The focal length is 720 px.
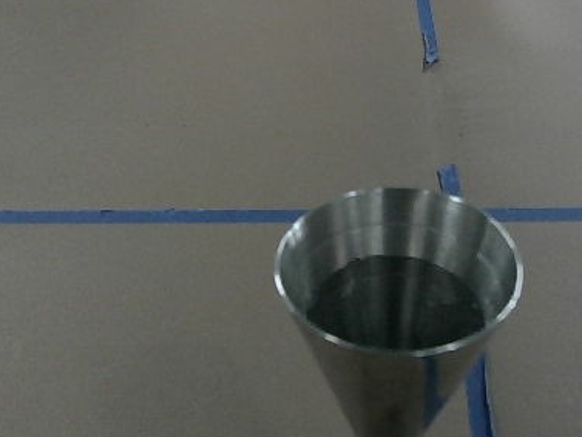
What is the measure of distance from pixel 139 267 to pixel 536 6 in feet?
1.180

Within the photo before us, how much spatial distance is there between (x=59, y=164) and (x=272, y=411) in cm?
20.1

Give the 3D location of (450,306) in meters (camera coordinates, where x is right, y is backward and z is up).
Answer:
(0.035, -0.157, -0.020)

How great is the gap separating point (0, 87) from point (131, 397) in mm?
275

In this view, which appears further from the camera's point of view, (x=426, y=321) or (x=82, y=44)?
(x=82, y=44)

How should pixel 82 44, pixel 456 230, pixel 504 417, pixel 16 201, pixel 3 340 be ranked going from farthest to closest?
pixel 82 44 > pixel 16 201 > pixel 3 340 > pixel 504 417 > pixel 456 230

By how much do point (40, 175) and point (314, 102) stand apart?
15.4 centimetres

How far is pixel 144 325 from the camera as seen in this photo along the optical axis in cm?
29.3

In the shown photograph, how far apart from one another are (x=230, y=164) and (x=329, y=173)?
5.3cm

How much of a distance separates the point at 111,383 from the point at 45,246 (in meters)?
0.093

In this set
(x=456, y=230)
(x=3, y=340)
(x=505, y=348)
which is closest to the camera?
(x=456, y=230)

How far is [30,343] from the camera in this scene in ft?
0.953

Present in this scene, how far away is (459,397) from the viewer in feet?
0.826

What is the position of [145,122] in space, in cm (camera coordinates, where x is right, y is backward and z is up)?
(-8.2, -41.9, 5.5)

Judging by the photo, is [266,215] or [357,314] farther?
[266,215]

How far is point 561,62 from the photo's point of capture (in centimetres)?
44.5

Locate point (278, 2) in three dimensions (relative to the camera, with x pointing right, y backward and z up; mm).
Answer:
(-9, -548, 164)

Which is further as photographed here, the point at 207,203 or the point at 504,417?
the point at 207,203

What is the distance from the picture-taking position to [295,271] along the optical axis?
0.150 m

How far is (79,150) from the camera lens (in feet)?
1.310

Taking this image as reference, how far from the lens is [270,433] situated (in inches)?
9.74

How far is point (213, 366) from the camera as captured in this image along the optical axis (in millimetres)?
273

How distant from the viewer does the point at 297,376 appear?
26.6 centimetres
